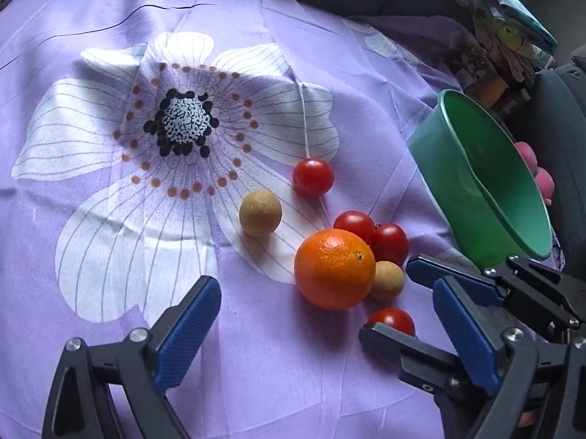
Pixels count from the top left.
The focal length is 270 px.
> For my lab report, what is the width of the large orange, in m? No need to be exact. Answer in JSON.
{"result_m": 0.04}
> Check whether the tan round fruit at 260,208 measures more than 0.01 m from side to side. Answer in JSON.
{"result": true}
